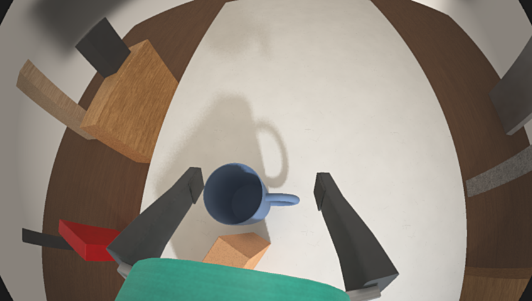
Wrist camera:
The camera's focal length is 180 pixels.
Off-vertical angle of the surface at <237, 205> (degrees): 90
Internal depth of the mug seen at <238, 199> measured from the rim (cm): 9.7
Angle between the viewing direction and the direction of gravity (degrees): 25
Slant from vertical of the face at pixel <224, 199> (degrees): 3
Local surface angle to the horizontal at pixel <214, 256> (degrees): 0
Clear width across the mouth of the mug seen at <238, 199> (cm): 7.4
